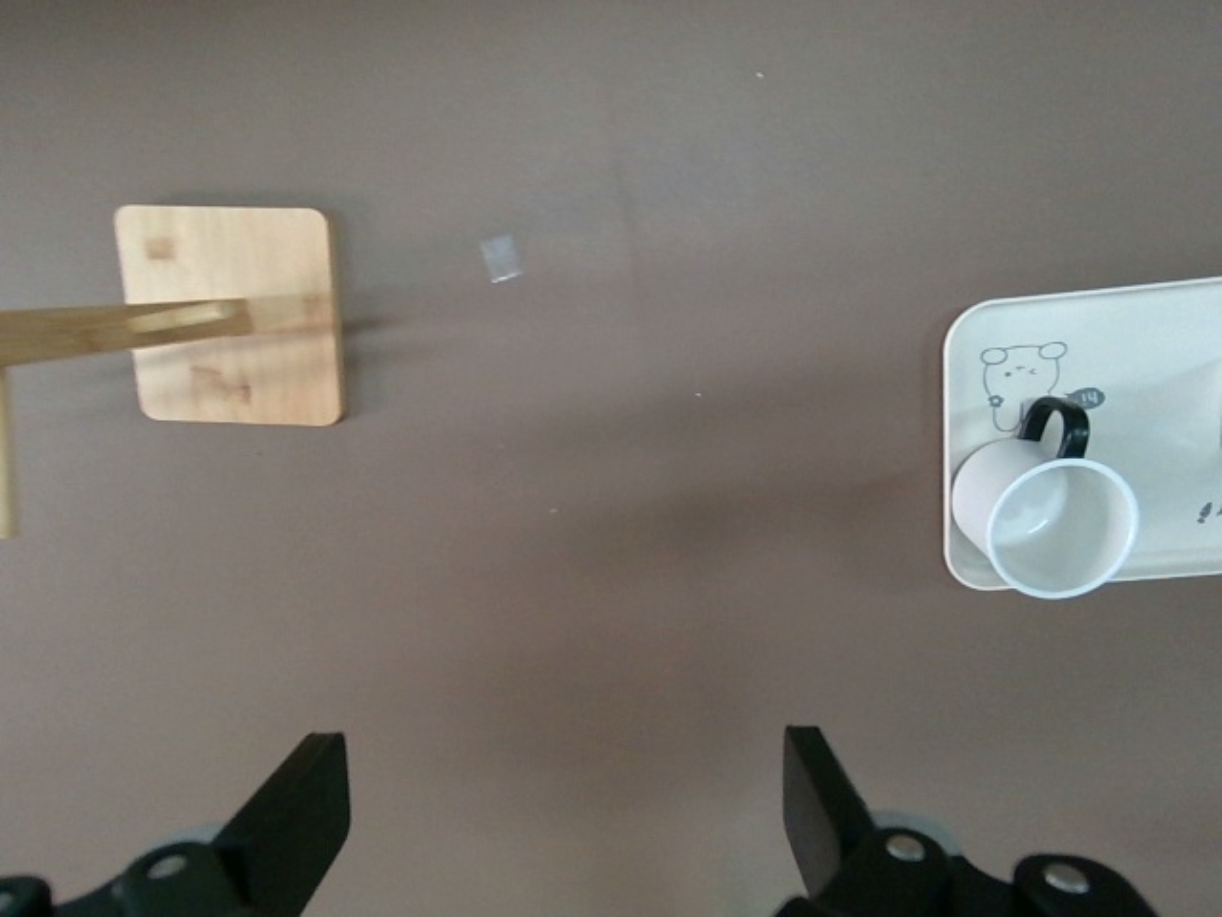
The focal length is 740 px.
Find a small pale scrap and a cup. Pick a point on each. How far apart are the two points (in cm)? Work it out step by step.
Small pale scrap: pixel (499, 249), depth ~ 53.9 cm
Cup: pixel (1054, 520), depth ~ 55.6 cm
Difference in the image plane ~ 46.3 cm
Depth difference = 55.6 - 53.9 = 1.7 cm
Distance = sqrt(difference in the image plane**2 + depth difference**2) = sqrt(46.3**2 + 1.7**2) = 46.3 cm
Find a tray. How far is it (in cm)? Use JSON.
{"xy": [1131, 352], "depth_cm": 52.2}
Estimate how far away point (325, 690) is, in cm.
64.1
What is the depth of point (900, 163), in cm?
50.5
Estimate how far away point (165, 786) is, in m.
0.68
